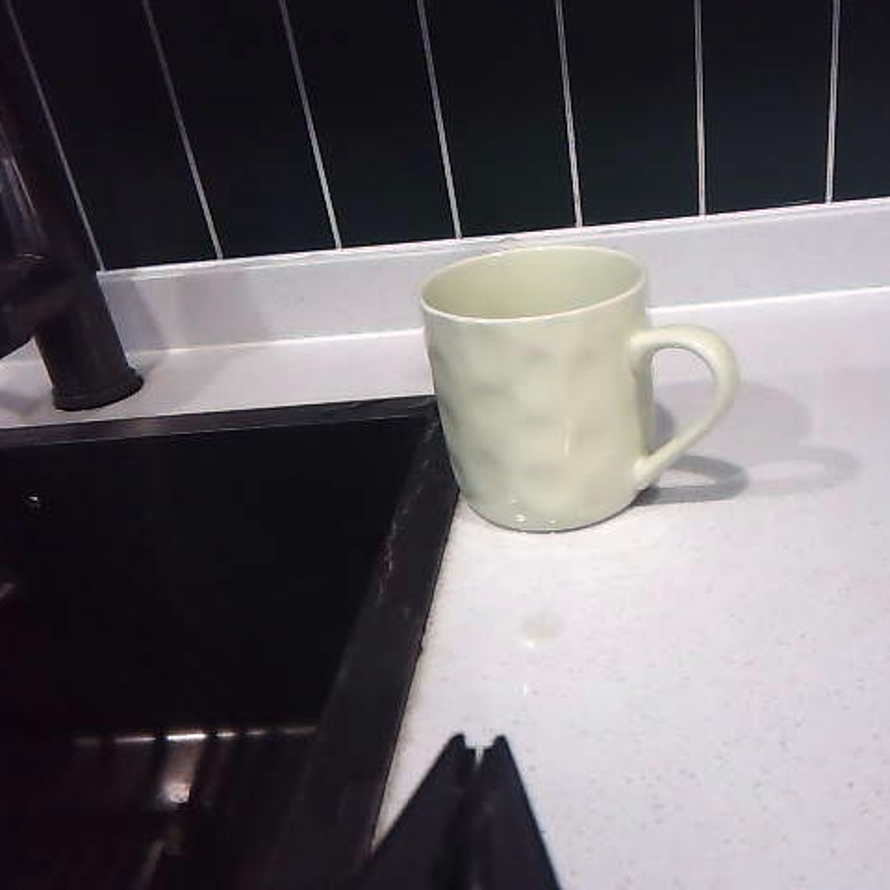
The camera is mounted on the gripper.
Are my fingertips within 10 centimeters of the mug? Return a boolean.
false
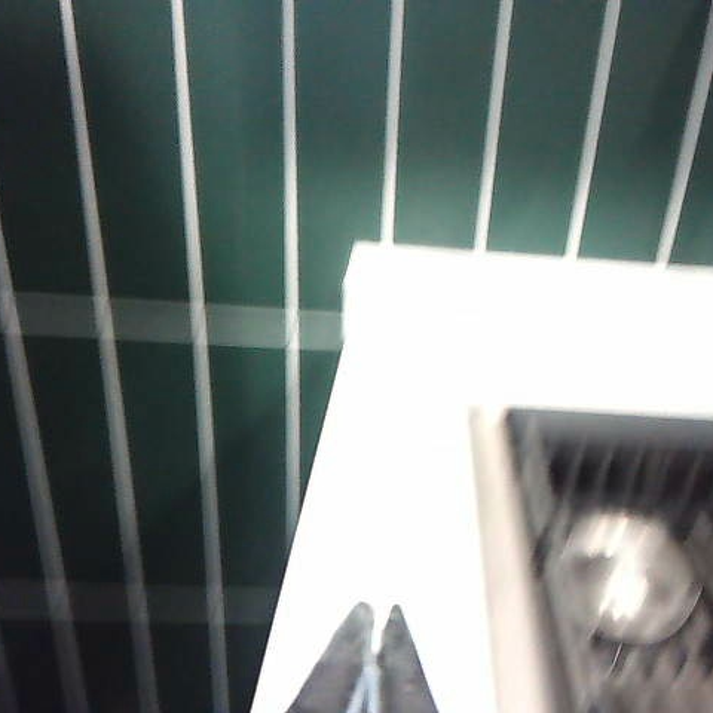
Are my fingertips within 67 centimeters of the shiny drain near (626, 571)? Return a boolean.
true
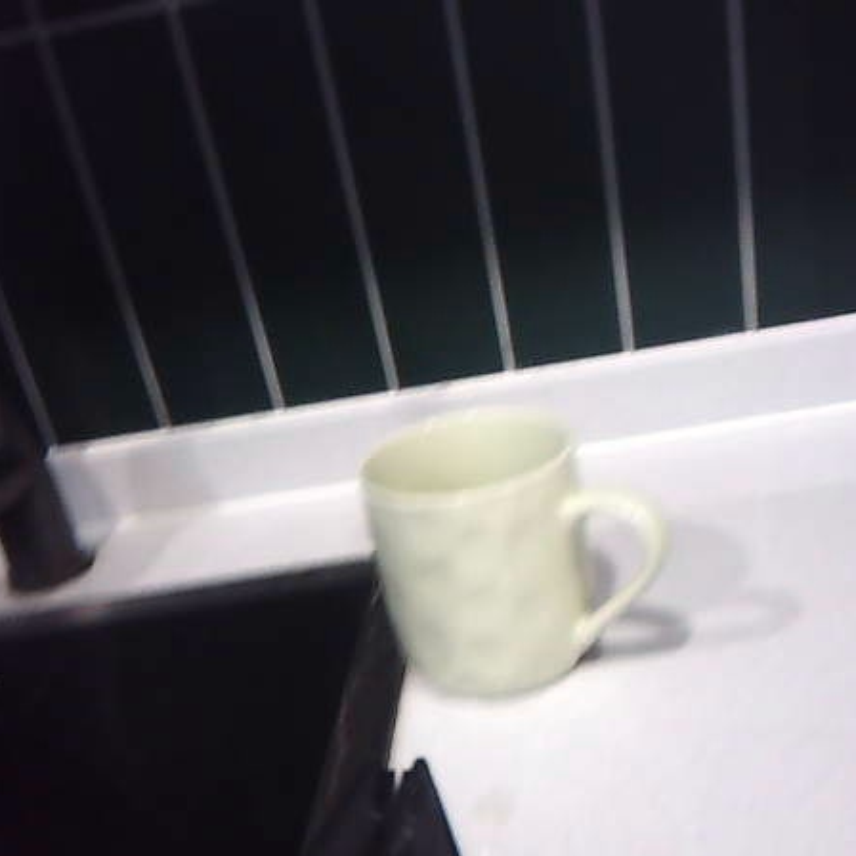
Are my fingertips within 30 centimeters of the mug? Return a boolean.
true
